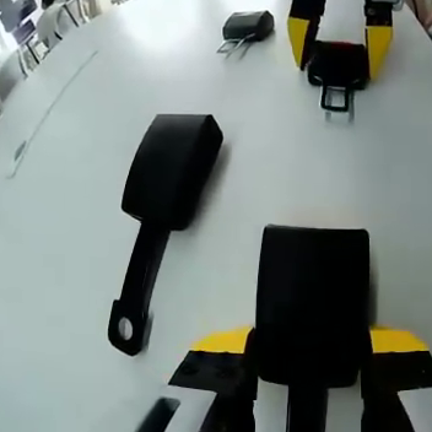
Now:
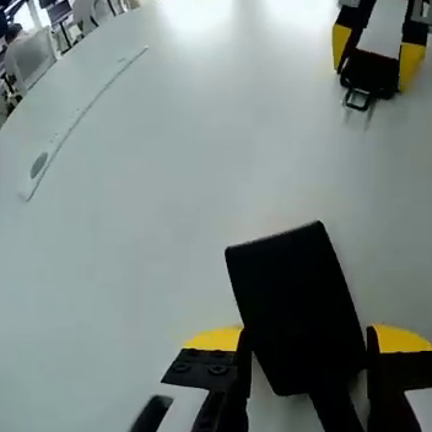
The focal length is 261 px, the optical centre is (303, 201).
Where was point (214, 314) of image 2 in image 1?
[116, 193]
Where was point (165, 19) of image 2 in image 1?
[118, 19]
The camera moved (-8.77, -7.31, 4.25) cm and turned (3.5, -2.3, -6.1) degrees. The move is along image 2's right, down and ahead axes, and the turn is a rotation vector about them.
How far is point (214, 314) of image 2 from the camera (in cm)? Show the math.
Match in image 1: (116, 193)
Lens distortion: too large to triangulate
Depth ~ 12.7 cm
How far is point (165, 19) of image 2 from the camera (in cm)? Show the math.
Match in image 1: (118, 19)
Lens distortion: too large to triangulate
Depth ~ 38.1 cm
